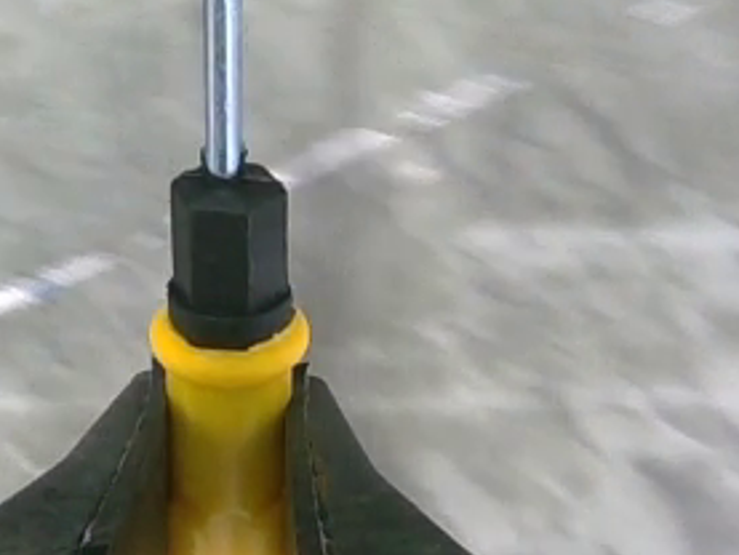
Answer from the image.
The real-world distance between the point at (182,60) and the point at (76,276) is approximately 39 millimetres.
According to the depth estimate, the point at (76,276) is 168 millimetres from the camera.
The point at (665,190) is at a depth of 176 millimetres.
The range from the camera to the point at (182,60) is 160 millimetres.
